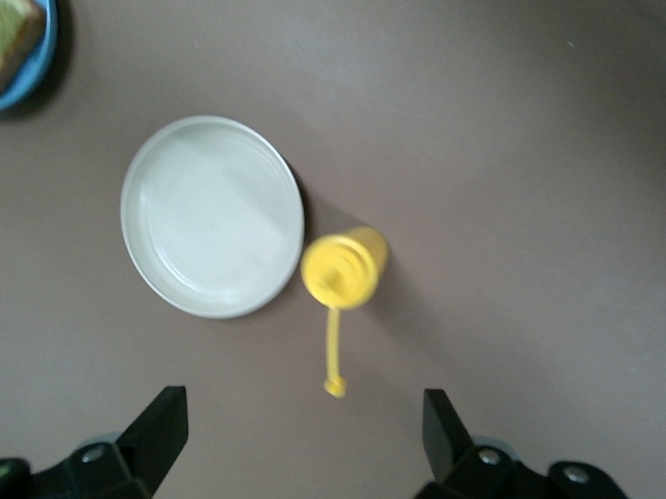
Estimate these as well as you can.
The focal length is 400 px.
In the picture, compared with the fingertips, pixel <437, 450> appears lower.
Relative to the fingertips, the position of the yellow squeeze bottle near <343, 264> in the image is higher.
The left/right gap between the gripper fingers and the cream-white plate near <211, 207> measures 12 cm to the left.
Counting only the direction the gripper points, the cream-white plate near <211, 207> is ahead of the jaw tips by 27 cm.
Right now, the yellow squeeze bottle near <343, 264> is 10 cm from the gripper tips.
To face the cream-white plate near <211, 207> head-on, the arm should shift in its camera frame up.
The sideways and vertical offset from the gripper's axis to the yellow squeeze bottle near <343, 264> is 2 cm to the right and 4 cm up.
